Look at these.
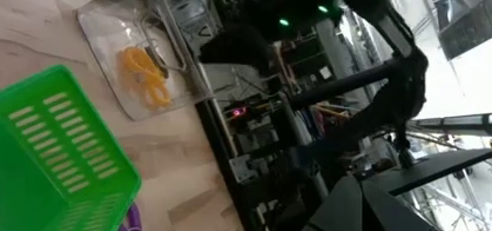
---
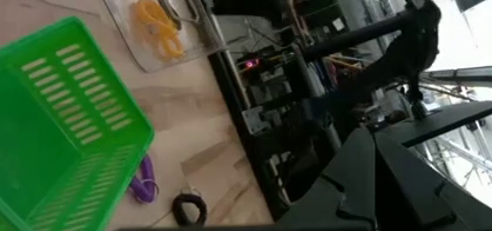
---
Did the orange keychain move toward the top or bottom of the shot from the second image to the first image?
bottom
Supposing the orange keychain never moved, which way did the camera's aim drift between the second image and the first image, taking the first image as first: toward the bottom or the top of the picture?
the bottom
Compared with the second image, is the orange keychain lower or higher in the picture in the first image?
lower
